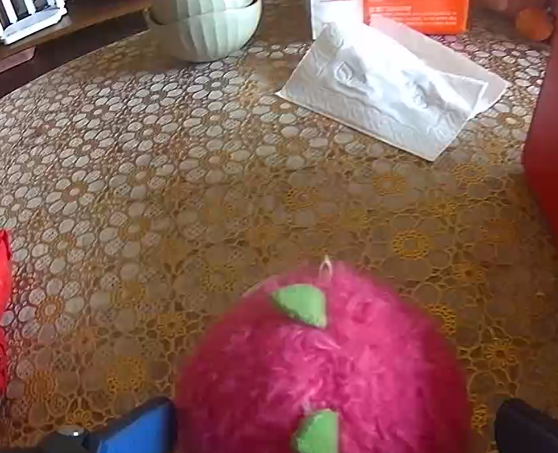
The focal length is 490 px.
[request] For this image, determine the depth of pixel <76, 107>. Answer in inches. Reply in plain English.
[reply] Estimated at 14.7 in.
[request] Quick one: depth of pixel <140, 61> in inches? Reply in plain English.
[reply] The camera is 16.0 in from pixel <140, 61>.
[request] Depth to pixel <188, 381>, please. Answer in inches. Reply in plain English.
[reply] It's roughly 5.5 in from the lens.
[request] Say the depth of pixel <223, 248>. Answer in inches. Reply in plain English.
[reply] About 9.9 in from the camera.
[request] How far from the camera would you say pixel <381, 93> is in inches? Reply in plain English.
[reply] Close to 12.1 in.
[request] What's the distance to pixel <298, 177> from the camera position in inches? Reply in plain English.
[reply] Estimated at 11.0 in.
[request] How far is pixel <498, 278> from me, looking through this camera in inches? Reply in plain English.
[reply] About 8.5 in from the camera.
